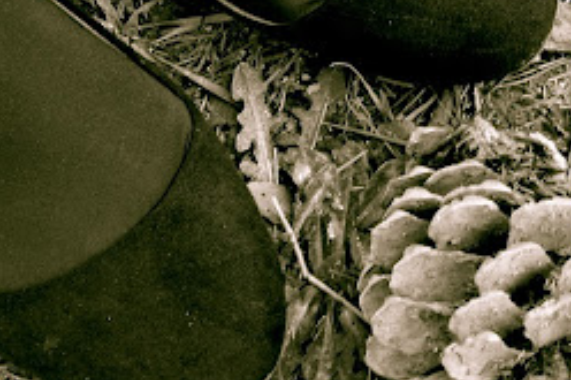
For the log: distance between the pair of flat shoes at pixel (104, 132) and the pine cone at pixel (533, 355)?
12.8 cm
